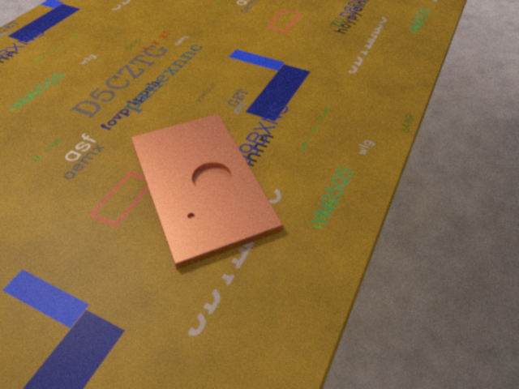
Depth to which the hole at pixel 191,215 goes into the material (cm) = 0.3
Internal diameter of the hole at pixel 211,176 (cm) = 3.4
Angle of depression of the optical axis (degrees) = 50
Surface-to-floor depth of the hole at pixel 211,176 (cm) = 0.5
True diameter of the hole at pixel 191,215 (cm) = 0.6
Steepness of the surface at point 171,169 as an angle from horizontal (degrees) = 0
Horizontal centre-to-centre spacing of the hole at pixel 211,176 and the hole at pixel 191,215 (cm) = 4.4
